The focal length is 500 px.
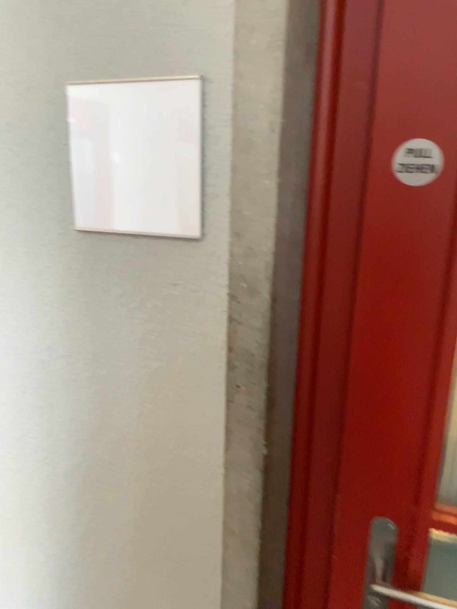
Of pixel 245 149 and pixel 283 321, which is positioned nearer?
pixel 245 149

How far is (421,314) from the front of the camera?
0.69m

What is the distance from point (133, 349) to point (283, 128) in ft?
1.34

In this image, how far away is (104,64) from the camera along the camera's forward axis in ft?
2.33

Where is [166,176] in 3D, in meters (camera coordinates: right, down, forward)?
(-0.09, -0.17, 0.72)

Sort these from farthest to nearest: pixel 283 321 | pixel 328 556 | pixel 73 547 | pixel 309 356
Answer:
1. pixel 73 547
2. pixel 328 556
3. pixel 309 356
4. pixel 283 321

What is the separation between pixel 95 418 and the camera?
0.87 meters

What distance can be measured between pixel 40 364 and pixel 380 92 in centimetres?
69

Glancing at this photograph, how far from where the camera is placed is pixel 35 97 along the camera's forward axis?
2.51 feet

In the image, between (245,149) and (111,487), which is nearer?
(245,149)

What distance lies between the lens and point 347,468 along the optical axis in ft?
2.58

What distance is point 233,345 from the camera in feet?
2.35

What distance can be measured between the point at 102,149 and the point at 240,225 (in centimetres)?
25

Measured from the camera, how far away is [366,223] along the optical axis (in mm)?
688

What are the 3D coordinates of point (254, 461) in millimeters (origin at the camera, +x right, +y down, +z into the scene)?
(40, 239, 736)

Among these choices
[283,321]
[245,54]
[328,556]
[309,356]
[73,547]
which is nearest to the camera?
[245,54]

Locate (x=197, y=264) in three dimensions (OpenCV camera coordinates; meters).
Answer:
(-0.04, -0.05, 0.73)

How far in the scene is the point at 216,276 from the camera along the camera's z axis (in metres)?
0.72

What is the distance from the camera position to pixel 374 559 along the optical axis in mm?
788

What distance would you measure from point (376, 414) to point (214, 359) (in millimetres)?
254

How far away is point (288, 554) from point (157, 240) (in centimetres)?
57

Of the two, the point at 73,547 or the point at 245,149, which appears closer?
the point at 245,149

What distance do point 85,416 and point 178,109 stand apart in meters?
0.53
